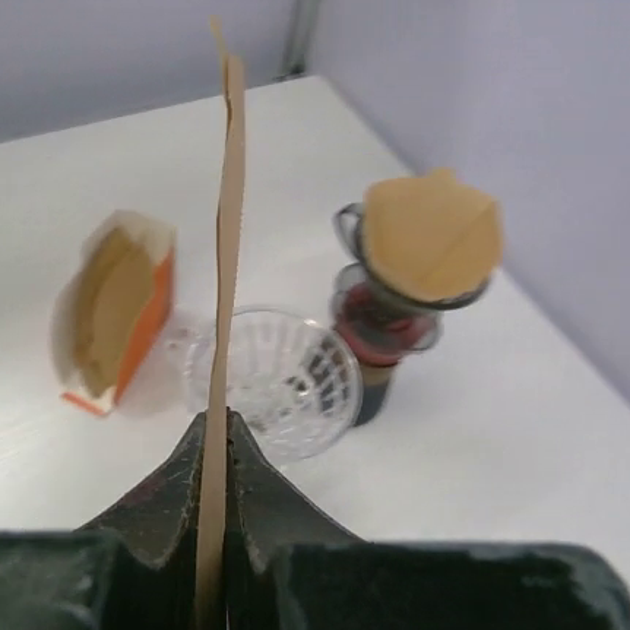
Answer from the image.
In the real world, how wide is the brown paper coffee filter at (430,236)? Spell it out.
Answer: ten centimetres
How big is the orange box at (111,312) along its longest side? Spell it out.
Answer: nineteen centimetres
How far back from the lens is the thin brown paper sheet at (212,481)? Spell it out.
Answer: ten centimetres
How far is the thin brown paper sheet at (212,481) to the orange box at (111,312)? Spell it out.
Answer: forty-four centimetres
